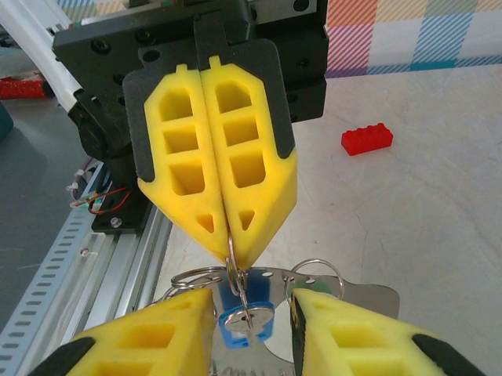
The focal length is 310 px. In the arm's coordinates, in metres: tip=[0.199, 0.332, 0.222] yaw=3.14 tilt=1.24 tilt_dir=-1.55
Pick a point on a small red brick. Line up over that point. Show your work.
Small red brick: pixel (366, 139)
Going straight down, the gripper lands at: (256, 327)
Error right in the image ≈ 0.151 m
Error up in the image ≈ 0.313 m
Image right, in the arm's axes = (cos(yaw), sin(yaw)) = (cos(3.14), sin(3.14)) = (-1.000, 0.002)
Image up, in the arm's axes = (-sin(yaw), cos(yaw)) = (-0.002, -1.000)
Move = error right · image right + error up · image up = 0.151 · (-1.000, 0.002) + 0.313 · (-0.002, -1.000) = (-0.152, -0.313) m
Target = tip + move = (0.199, 0.332) + (-0.152, -0.313) = (0.047, 0.019) m
Length of the move = √((-0.152)² + (-0.313)²) = 0.348 m
Lined up to begin with (within 0.02 m)? 0.348 ≥ 0.02, so no
